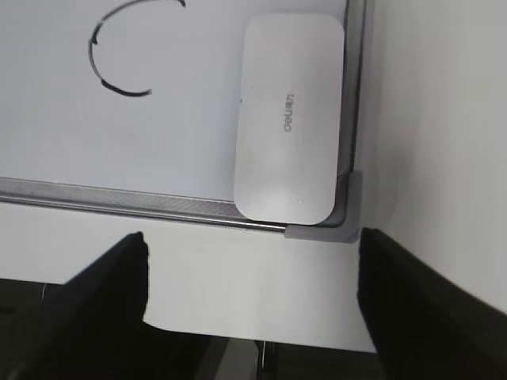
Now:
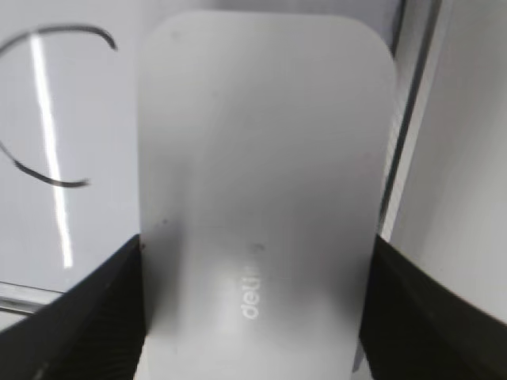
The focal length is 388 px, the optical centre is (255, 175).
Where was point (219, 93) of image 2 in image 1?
out of view
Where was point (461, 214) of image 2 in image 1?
[421, 98]
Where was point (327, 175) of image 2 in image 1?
out of view
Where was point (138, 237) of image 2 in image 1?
on the gripper
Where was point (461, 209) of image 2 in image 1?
[420, 93]
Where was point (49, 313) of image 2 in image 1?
on the gripper
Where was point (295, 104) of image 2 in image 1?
out of view
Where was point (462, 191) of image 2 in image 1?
[418, 79]
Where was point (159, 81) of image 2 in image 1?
out of view
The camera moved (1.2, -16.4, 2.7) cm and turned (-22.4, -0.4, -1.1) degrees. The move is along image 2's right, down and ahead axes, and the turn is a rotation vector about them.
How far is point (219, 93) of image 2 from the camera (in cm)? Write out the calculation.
Same point in image 1: out of view, so can't triangulate
Depth by eye ≈ 9.4 cm
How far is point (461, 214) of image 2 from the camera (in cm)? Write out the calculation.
Same point in image 1: (421, 98)
Lens distortion: small
With the camera's turn undone = (421, 98) rotated by (22.4, 0.4, 1.1) degrees = (457, -79)
Parallax in y = -79 - 214 = -293 px
Pixels from centre = -79 - 175 = -254 px
Depth = (focal length × move down - pixels from centre × move ahead) / parallax = (388 × (-16.4) - (-254) × 2.7) / (-293) = (-6363.2 - (-685.8)) / (-293) = -5677.4 / (-293) = 19.4 cm
